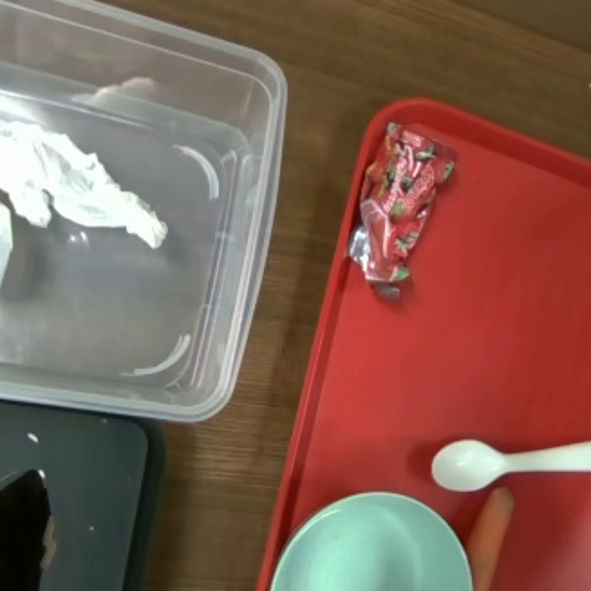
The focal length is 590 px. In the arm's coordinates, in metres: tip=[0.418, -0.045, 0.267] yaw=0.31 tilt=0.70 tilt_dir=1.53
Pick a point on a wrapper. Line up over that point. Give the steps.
Wrapper: pixel (403, 212)
Where the gripper would land: (210, 431)
Offset right in the image ≈ 0.121 m
Offset up in the image ≈ 0.147 m
Image right, in the arm's axes = (cos(yaw), sin(yaw)) = (cos(0.31), sin(0.31)) = (0.952, 0.305)
Image up, in the arm's axes = (-sin(yaw), cos(yaw)) = (-0.305, 0.952)
Move = offset right × image right + offset up × image up = 0.121 × (0.952, 0.305) + 0.147 × (-0.305, 0.952) = (0.070, 0.177) m
Target = tip + move = (0.418, -0.045) + (0.070, 0.177) = (0.488, 0.132) m
Distance to move = √(0.070² + 0.177²) = 0.190 m
Lined up to begin with (within 0.02 m)? 0.190 ≥ 0.02, so no
